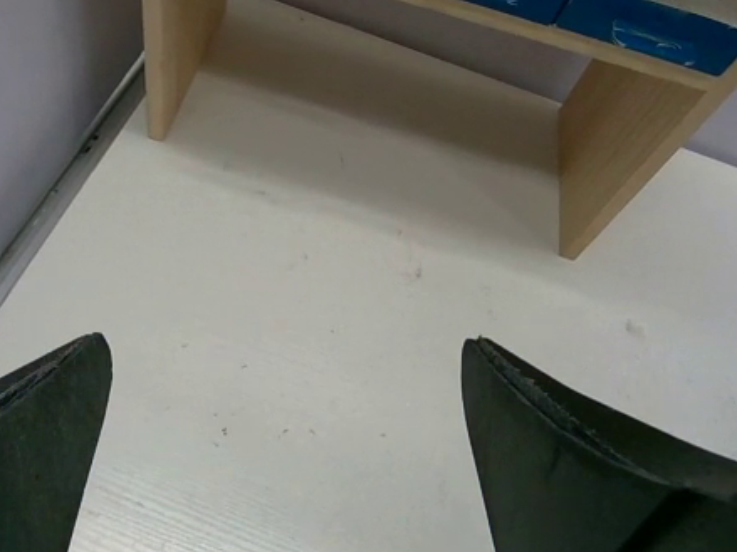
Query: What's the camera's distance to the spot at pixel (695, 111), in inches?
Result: about 18.2 in
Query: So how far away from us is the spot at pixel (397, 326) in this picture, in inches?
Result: about 20.9 in
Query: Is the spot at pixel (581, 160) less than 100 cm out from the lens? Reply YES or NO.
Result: YES
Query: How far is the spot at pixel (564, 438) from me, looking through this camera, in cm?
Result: about 9.3 cm
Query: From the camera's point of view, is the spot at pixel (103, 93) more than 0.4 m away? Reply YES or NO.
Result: YES
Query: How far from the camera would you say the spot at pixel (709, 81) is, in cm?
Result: about 43.8 cm
